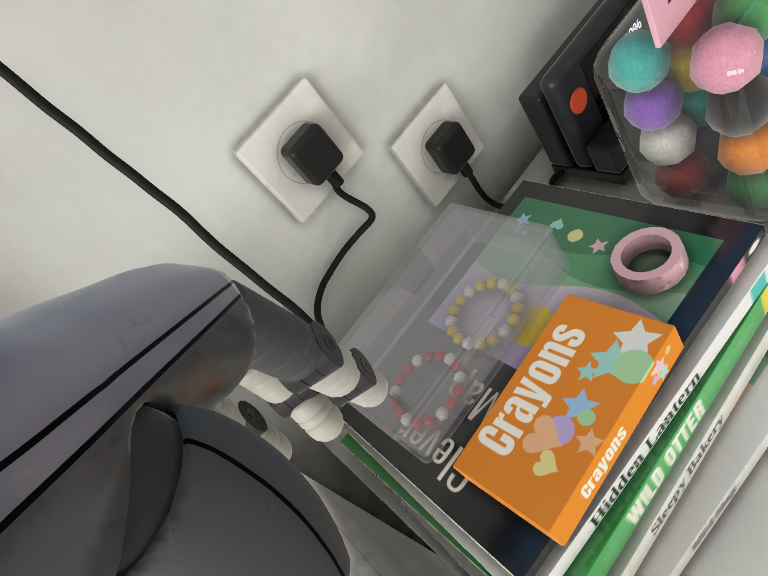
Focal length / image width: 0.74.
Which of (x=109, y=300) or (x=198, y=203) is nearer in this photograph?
(x=109, y=300)

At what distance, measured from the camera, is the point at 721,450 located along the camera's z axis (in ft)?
1.11

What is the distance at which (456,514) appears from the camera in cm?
33.9

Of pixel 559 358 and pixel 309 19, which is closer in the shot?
pixel 559 358

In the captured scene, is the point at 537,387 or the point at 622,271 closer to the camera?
the point at 537,387

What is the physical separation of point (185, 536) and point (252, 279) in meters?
0.29

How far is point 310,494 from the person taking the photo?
0.08 metres

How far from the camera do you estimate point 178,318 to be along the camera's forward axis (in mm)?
94

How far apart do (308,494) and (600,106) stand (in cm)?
51.1

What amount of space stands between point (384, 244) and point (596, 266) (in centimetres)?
21.9

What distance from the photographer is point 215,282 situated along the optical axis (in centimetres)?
11.5

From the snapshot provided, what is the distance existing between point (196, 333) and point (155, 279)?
15mm

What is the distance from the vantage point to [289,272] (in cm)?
50.0

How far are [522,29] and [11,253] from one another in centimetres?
49.6

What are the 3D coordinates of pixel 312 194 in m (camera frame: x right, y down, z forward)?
(-0.060, -0.079, 0.481)

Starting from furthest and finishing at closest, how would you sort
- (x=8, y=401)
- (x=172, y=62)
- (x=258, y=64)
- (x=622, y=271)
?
(x=258, y=64) → (x=172, y=62) → (x=622, y=271) → (x=8, y=401)

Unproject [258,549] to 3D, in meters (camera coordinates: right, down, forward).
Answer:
(-0.016, 0.033, 0.073)

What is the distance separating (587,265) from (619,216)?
45mm

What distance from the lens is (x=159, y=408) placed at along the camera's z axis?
83 millimetres

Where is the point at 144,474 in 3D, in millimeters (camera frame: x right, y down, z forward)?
(-29, 22, 69)

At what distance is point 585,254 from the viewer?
401 mm

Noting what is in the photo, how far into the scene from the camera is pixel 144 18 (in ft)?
1.25

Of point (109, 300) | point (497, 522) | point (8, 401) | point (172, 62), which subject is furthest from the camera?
point (172, 62)
